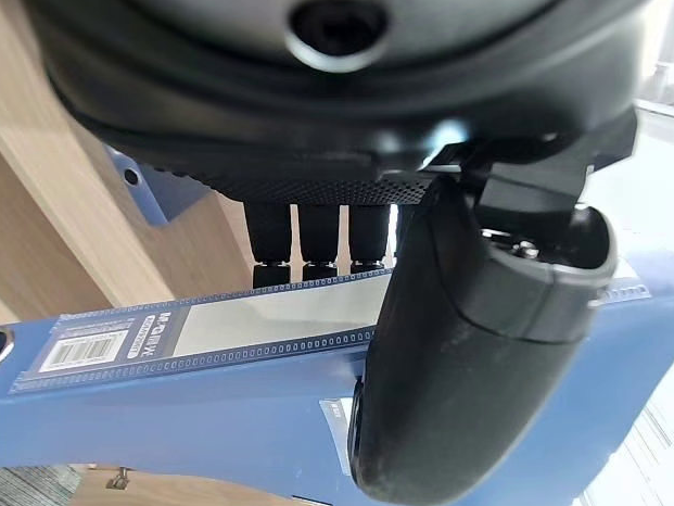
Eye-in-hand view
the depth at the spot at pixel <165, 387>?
11.4 cm
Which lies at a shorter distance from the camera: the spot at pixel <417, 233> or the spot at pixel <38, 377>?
the spot at pixel <417, 233>
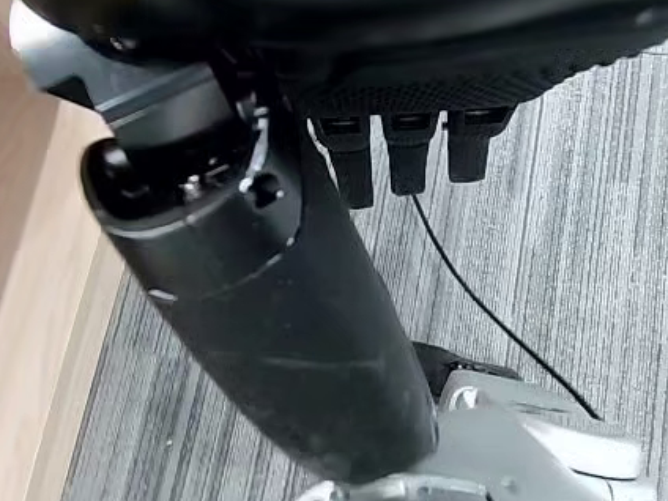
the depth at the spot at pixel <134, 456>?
58.4 cm
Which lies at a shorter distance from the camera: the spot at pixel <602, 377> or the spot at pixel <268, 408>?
the spot at pixel <268, 408>
